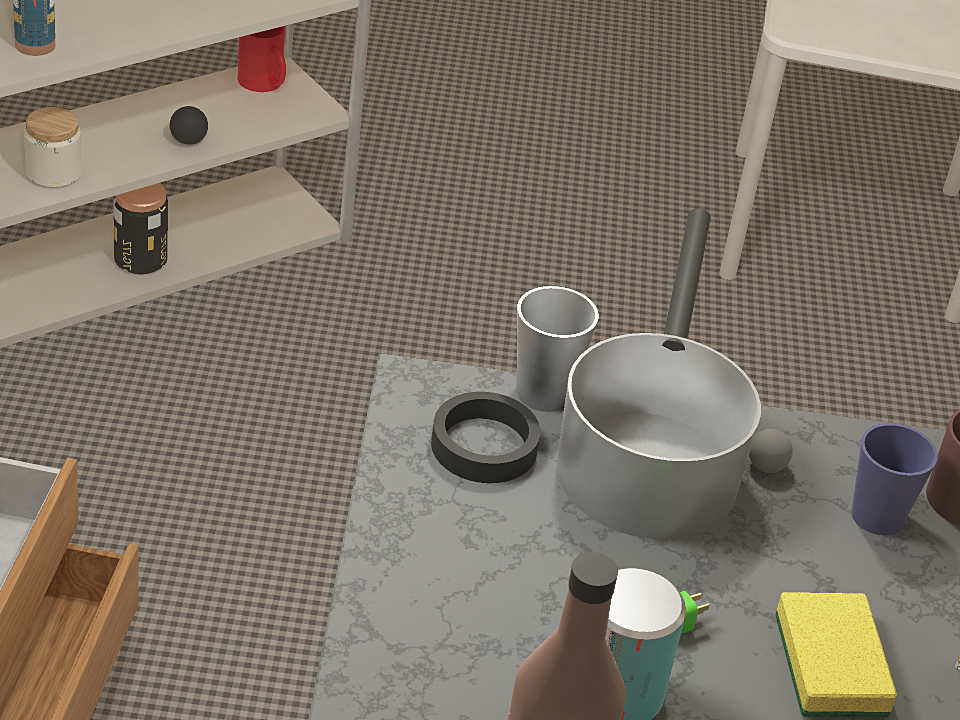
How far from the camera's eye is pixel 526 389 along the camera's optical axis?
185.8 centimetres

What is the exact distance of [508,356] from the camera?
3152 mm

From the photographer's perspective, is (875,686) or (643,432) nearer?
(875,686)

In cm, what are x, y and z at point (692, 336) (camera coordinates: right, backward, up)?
(34.2, -324.1, 3.8)

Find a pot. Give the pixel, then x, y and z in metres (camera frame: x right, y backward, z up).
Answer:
[659, 418], at (0.167, -1.872, -0.054)

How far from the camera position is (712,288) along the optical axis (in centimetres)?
334.6

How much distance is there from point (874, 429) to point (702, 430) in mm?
167

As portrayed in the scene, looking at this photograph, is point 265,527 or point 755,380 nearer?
point 265,527

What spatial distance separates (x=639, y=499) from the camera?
1.73m

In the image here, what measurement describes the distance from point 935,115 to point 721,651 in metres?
2.39

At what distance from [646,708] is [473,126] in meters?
2.19

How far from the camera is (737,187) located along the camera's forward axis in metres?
3.58

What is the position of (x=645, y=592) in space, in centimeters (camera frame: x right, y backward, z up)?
(12.7, -154.9, -17.9)

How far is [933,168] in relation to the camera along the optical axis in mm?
3702

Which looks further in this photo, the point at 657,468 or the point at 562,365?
the point at 562,365

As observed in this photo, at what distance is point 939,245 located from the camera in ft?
11.53

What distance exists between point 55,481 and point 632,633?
39.63 inches

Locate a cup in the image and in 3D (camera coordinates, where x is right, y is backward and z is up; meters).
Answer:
(890, 476), at (0.353, -1.733, -0.100)

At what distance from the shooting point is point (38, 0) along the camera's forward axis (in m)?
2.78
